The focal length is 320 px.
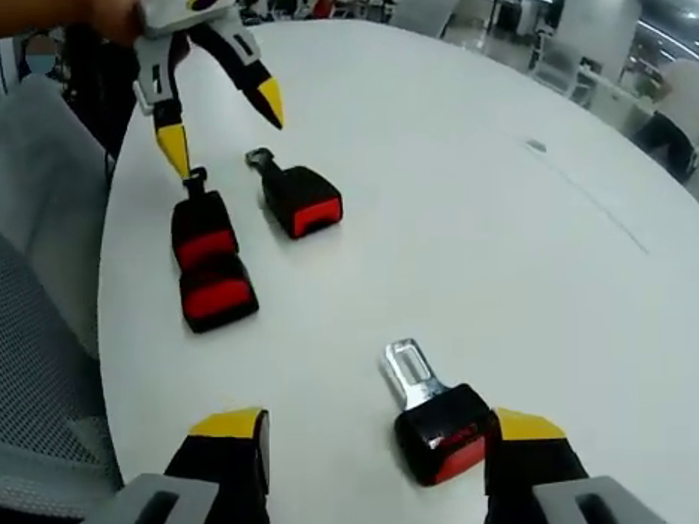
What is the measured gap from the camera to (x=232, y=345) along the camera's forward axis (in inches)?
7.88

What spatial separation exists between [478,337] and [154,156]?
17.96 inches

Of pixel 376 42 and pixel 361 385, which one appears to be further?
pixel 376 42

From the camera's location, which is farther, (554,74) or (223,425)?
(554,74)

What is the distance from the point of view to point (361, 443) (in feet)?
0.529

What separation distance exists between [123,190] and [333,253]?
0.291 meters

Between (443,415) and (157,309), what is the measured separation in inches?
8.44

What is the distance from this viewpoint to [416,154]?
0.389 metres

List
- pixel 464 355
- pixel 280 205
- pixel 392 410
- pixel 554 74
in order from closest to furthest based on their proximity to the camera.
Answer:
pixel 392 410, pixel 464 355, pixel 280 205, pixel 554 74

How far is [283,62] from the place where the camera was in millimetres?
725

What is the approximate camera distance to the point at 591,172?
0.447 meters

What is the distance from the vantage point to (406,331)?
0.214 metres

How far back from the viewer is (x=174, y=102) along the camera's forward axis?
0.206m

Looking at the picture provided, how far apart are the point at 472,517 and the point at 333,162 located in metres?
0.362

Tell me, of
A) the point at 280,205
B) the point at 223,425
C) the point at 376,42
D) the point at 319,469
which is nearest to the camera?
the point at 223,425

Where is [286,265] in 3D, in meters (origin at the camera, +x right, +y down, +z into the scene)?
(-0.050, 0.003, 0.250)

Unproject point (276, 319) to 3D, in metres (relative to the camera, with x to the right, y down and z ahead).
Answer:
(-0.052, 0.040, 0.216)

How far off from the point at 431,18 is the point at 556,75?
170.1cm

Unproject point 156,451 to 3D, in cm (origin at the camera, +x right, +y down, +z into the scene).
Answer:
(-12.1, 11.4, 14.4)

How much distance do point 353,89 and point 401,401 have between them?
0.580 meters

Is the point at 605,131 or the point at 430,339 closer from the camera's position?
the point at 430,339

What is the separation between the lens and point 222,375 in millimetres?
185

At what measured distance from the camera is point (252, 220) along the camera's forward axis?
0.285m
